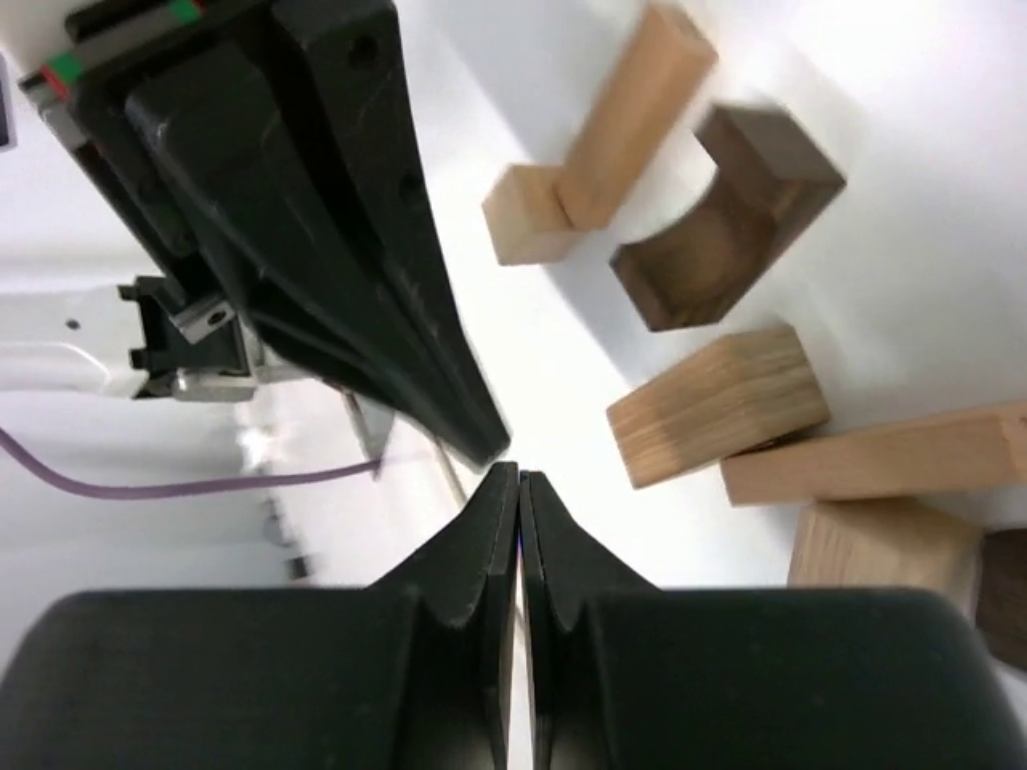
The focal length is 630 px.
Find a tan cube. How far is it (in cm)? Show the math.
Pixel: (530, 225)
Endpoints: (515, 166), (544, 262)
Span in pixels = sqrt((544 - 515)^2 + (262 - 166)^2) = 100 px
Physical span: about 4.0 cm
Distance from the camera = focal length * physical span / span in pixels = 630 * 4.0 / 100 = 25.2 cm
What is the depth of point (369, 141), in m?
0.136
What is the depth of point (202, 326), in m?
0.182
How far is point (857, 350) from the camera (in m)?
0.167
